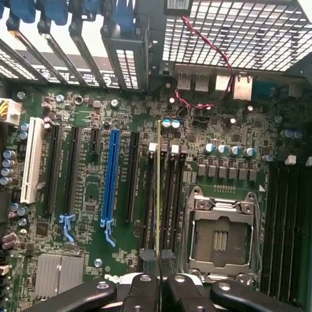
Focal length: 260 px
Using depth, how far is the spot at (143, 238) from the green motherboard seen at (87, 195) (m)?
Approximately 0.071 m
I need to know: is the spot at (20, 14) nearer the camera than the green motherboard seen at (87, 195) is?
Yes
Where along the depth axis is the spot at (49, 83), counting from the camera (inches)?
Approximately 10.5 in
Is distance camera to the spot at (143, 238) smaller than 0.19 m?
No
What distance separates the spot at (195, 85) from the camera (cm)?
Approximately 25.6 cm
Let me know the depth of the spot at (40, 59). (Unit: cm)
Approximately 20.2 cm
